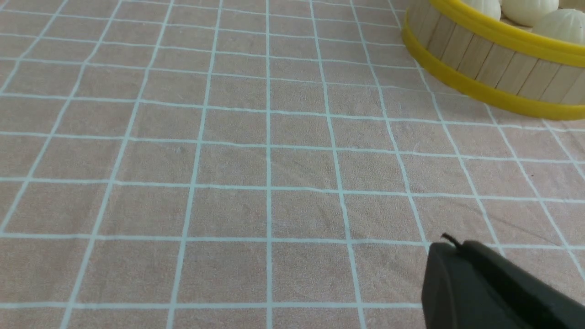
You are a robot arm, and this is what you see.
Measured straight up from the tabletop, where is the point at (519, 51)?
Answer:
Roughly 52 millimeters.
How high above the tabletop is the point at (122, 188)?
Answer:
Roughly 0 millimeters.
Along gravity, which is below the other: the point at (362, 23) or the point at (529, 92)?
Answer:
The point at (362, 23).
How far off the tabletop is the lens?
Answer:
Roughly 204 millimeters.
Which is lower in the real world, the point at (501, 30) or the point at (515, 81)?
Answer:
The point at (515, 81).
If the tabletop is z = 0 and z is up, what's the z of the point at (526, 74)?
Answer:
Roughly 36 millimeters.
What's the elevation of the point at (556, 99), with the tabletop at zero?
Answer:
Roughly 19 millimeters.
